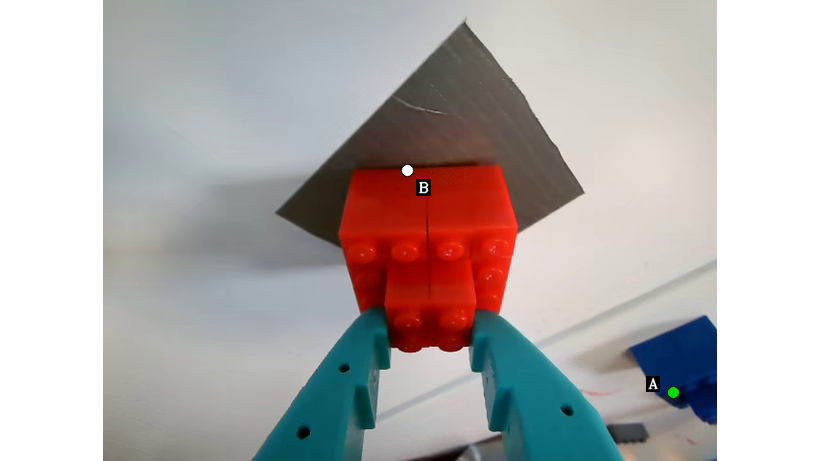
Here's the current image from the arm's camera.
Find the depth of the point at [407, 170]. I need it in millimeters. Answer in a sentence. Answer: The point at [407, 170] sits about 74 mm away.
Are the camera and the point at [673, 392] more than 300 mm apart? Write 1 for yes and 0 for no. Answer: 0
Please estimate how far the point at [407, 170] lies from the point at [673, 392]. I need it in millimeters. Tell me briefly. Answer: Roughly 133 mm in a straight line.
